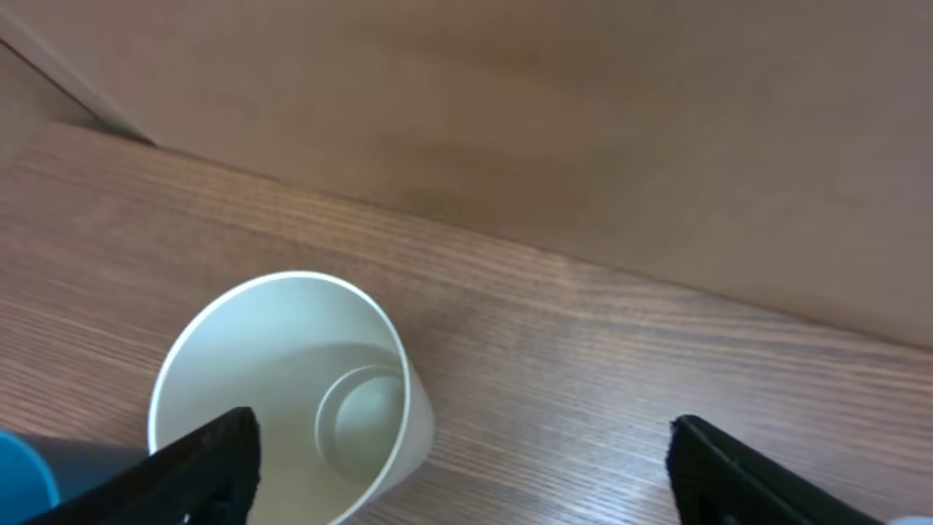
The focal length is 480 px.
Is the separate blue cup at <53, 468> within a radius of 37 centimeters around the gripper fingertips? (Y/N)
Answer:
Y.
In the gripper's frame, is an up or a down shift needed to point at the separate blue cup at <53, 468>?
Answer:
Down.
